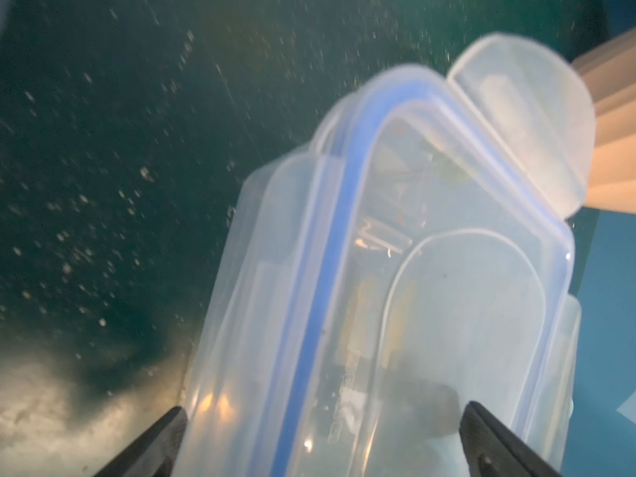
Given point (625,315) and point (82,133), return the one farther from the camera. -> The farther one is point (625,315).
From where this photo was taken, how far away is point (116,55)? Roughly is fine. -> 9 centimeters from the camera.
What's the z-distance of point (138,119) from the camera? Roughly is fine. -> Its depth is about 10 centimeters.
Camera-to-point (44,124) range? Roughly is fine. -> Somewhere near 9 centimeters.
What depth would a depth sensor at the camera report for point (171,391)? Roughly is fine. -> About 11 centimeters from the camera.
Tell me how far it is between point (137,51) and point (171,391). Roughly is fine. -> That's roughly 12 centimeters.
